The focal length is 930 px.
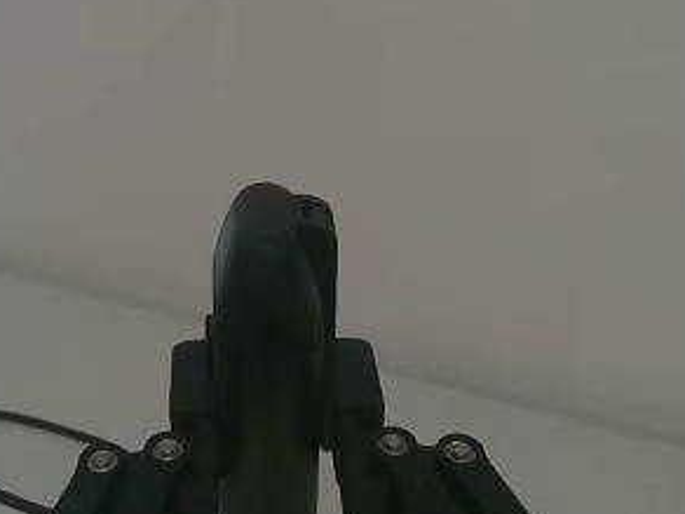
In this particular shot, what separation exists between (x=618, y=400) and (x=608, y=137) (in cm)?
14.9

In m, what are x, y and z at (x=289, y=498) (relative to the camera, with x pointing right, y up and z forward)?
(-0.009, -0.040, 0.160)

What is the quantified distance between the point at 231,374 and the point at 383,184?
1.350 ft

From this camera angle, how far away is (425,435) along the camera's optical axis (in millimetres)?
517

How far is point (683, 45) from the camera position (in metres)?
0.466

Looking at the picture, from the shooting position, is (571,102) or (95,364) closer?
(571,102)

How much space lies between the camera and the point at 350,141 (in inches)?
21.90

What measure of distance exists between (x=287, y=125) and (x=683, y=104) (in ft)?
0.734

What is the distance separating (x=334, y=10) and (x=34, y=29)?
23.4 cm

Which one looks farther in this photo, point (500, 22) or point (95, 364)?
point (95, 364)

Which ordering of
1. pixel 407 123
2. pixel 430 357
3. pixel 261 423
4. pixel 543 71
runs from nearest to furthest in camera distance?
pixel 261 423 → pixel 543 71 → pixel 407 123 → pixel 430 357

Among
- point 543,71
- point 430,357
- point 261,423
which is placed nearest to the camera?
point 261,423

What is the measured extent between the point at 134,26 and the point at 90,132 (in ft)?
0.287

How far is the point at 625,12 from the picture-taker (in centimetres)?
47.2

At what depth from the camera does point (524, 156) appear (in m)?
0.517

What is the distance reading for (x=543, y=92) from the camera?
501 mm

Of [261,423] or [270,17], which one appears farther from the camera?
[270,17]

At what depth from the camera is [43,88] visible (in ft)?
2.103

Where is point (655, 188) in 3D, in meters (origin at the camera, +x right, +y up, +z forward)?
(0.159, 0.036, 0.495)

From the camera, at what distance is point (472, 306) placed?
22.03 inches

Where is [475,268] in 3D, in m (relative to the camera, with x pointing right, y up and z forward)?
(0.075, -0.006, 0.551)

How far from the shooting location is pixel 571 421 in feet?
1.768

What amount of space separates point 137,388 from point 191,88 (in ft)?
0.635
